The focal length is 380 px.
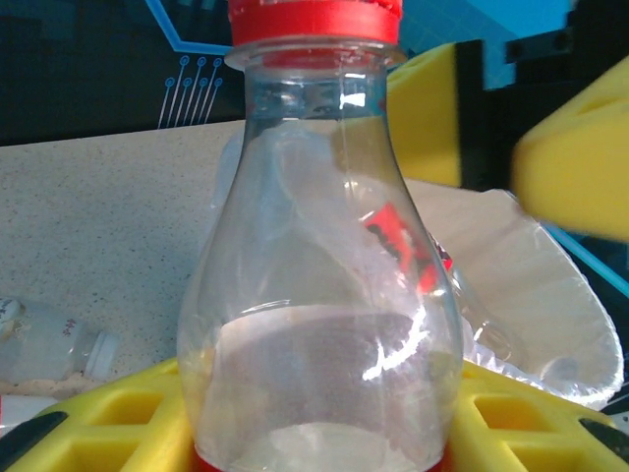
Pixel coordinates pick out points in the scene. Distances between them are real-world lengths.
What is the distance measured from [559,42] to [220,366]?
0.524ft

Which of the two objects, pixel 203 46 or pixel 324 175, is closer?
pixel 324 175

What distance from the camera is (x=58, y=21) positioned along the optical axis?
0.446 metres

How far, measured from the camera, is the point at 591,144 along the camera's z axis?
6.1cm

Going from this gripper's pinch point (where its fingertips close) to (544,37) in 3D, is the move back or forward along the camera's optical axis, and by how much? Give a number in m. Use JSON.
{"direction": "forward", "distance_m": 0.050}

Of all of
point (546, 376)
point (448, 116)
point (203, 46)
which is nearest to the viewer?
point (448, 116)

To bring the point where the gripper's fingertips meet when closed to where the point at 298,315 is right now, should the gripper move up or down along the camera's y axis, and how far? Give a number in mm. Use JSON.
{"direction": "up", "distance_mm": 22}

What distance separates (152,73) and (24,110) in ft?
0.612

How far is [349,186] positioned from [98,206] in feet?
1.717

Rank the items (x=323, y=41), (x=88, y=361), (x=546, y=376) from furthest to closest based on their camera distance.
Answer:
(x=88, y=361)
(x=546, y=376)
(x=323, y=41)

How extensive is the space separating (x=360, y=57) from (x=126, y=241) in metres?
0.486

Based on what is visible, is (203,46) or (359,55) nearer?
(359,55)

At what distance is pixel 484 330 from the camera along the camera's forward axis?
289 mm

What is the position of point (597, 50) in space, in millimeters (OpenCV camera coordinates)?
(89, -58, 119)

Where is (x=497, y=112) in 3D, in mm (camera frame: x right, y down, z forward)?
(78, -52, 162)

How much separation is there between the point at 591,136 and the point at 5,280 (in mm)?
481

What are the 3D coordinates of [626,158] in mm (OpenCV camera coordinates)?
(49, -12, 60)

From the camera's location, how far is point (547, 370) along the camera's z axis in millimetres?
250

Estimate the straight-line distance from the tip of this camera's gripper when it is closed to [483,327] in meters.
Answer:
0.238

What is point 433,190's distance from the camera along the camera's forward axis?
0.323 metres

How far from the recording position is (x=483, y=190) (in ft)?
0.567

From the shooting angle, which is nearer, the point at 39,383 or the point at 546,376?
the point at 546,376

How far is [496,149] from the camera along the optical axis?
0.166 metres

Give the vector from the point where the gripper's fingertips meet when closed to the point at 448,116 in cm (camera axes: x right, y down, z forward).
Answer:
(5.3, -8.2, 6.1)

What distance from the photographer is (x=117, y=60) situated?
535mm

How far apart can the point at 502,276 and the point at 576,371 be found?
83 millimetres

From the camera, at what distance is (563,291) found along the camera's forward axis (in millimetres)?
271
